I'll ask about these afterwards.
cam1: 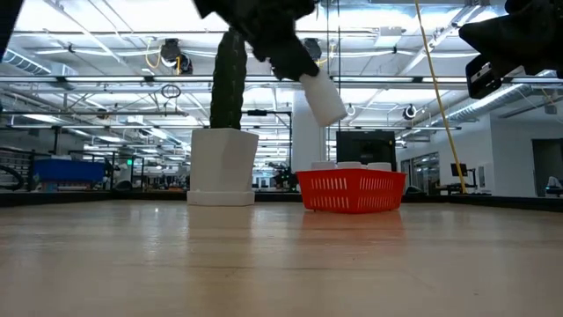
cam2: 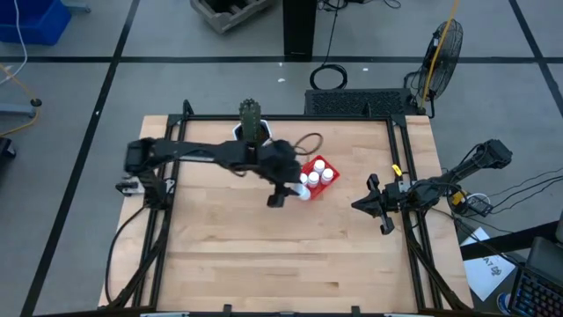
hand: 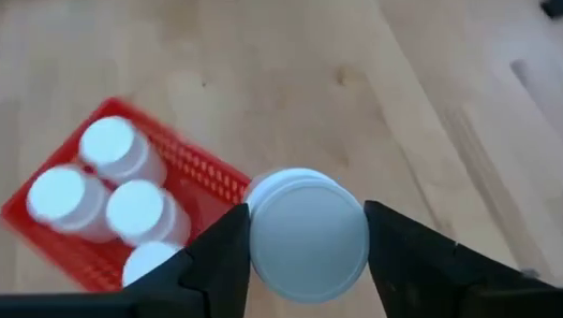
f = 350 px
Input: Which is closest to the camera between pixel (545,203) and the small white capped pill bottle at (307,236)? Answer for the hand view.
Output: the small white capped pill bottle at (307,236)
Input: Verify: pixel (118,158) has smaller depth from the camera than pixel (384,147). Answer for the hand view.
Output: yes
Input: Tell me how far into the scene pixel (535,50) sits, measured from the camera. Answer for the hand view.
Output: 33.0 cm
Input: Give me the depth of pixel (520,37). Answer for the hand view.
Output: 33.6 cm
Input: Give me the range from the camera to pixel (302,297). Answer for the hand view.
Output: 9.7 cm
